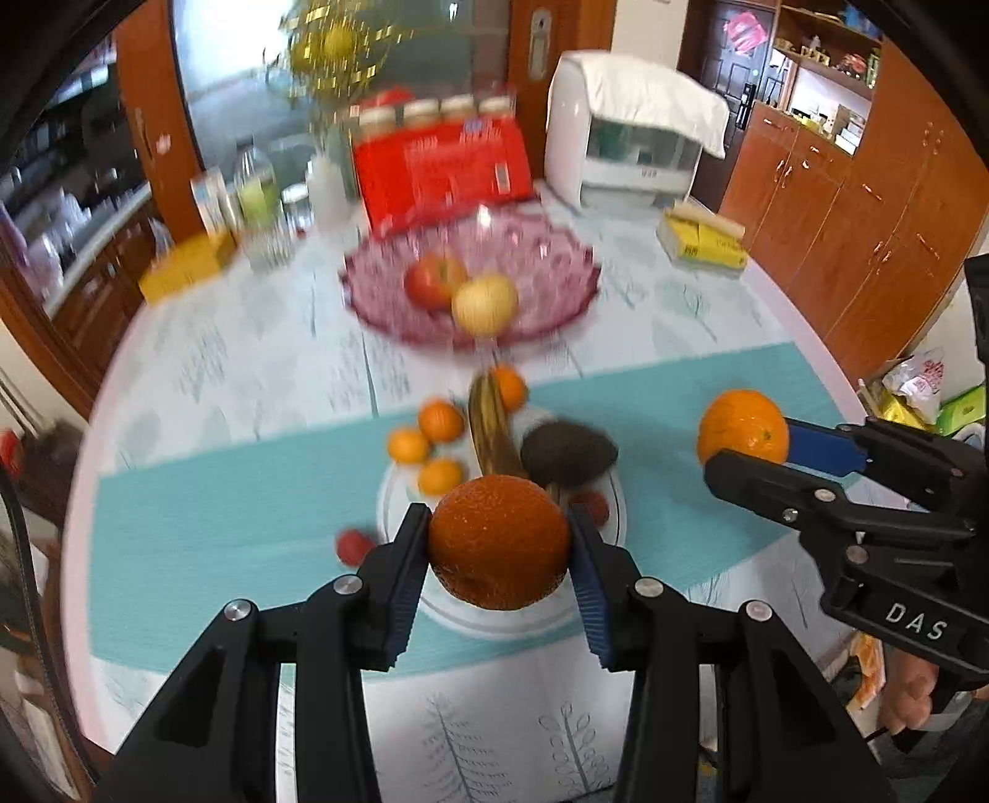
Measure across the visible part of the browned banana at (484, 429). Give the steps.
Actual size ≈ 3.3 cm
Endpoints: (470, 433), (510, 422)
Size in pixels = √((510 - 470)² + (433 - 422)²) = 41 px
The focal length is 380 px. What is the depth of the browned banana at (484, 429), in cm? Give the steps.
Distance = focal length · actual size / size in pixels = 380 · 3.3 / 41 = 30.6 cm
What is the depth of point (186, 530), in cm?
26.8
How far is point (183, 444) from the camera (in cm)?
31.7
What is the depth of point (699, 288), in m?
0.483
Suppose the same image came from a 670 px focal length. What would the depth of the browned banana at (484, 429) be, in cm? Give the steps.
Distance = focal length · actual size / size in pixels = 670 · 3.3 / 41 = 53.9 cm
